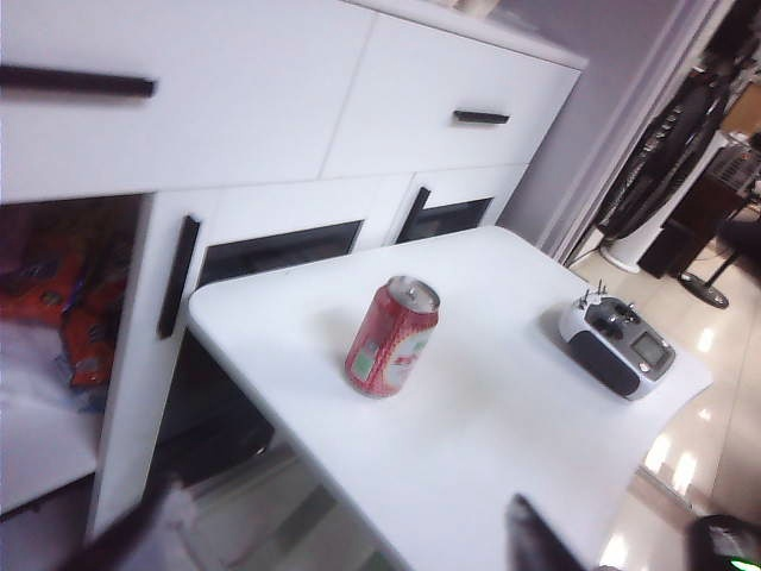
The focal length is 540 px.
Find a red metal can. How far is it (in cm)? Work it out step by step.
Position in the image: (392, 337)
Edges: (363, 394), (420, 281)
Apparent size = √((420 - 363)² + (394 - 281)²) = 127 px
True size ≈ 12.4 cm
Distance = focal length · true size / apparent size = 540 · 12.4 / 127 = 52.7 cm
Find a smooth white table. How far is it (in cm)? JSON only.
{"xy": [498, 405], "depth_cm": 59.7}
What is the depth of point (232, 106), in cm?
47.6
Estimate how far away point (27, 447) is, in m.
0.654
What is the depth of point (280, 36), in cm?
46.8
